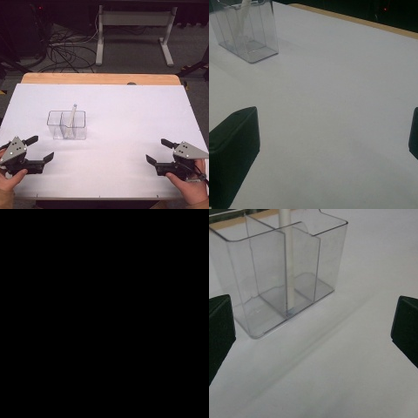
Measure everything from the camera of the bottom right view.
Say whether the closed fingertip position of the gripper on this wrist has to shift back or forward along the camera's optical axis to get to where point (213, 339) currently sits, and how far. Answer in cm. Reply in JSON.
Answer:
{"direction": "back", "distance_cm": 3.7}

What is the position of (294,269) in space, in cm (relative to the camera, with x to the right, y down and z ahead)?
(-1.7, -4.0, 17.3)

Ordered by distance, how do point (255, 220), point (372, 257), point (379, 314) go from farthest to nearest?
point (372, 257) > point (379, 314) > point (255, 220)

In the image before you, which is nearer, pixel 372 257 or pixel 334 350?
pixel 334 350

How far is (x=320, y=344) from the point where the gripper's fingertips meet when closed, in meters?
0.08

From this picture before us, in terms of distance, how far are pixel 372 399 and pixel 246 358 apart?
0.12 metres

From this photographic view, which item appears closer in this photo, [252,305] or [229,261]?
[229,261]

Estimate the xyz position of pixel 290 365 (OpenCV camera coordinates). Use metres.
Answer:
(-0.021, 0.047, 0.172)

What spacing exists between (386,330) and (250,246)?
6.37 inches

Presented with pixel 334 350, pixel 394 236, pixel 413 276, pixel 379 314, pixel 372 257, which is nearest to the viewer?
pixel 334 350

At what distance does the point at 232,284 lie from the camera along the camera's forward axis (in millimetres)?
148

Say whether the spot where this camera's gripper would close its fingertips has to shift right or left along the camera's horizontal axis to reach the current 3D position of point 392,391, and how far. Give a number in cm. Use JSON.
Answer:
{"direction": "right", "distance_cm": 6.3}

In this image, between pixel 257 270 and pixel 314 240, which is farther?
pixel 314 240

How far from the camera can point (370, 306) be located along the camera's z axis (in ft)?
0.78

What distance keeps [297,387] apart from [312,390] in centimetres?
1.3

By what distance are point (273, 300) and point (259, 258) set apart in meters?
0.05

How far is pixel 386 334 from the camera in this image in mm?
207

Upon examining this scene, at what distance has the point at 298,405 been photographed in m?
0.15

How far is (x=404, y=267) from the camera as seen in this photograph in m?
0.31

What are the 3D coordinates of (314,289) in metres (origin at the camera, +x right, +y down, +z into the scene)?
(0.001, -0.027, 0.216)

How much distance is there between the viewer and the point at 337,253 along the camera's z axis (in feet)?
0.69

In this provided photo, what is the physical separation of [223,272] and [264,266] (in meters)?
0.04

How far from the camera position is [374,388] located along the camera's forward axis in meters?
0.16

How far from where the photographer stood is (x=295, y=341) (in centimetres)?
19.1

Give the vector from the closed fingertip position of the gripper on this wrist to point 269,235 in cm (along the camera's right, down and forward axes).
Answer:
(-3.3, -5.8, 2.1)

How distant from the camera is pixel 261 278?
0.15 metres

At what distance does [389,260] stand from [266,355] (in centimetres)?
26.1
